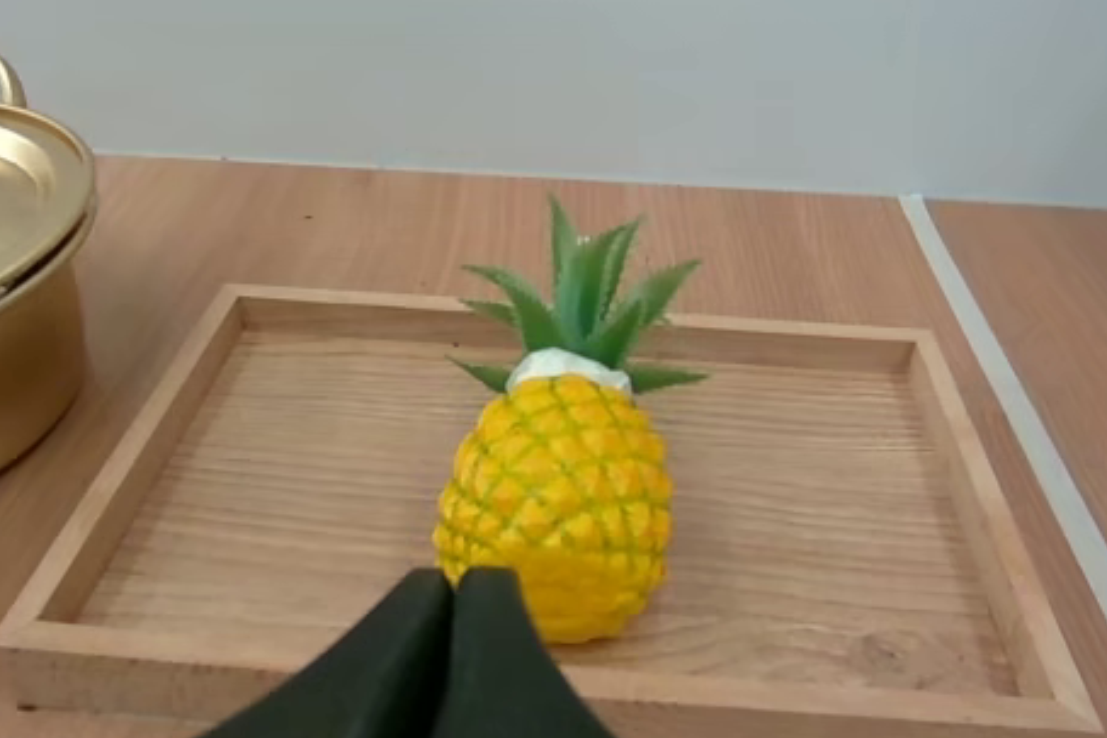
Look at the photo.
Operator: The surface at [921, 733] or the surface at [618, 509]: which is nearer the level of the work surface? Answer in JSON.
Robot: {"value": "surface at [921, 733]"}
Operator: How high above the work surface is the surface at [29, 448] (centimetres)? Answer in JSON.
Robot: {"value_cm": 0.0}
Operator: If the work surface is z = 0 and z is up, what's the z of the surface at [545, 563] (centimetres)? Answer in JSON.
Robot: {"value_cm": 5.1}
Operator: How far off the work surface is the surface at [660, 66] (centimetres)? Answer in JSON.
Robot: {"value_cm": 6.0}
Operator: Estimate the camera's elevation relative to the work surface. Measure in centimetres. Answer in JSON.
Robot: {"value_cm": 21.7}
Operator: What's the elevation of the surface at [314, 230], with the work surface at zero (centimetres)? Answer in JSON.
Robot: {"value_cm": 0.0}
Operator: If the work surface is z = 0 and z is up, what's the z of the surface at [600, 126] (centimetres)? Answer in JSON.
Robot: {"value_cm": 2.8}
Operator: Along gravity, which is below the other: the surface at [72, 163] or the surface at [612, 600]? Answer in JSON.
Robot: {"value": "surface at [612, 600]"}
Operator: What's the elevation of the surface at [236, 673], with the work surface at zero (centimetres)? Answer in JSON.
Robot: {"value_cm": 2.0}
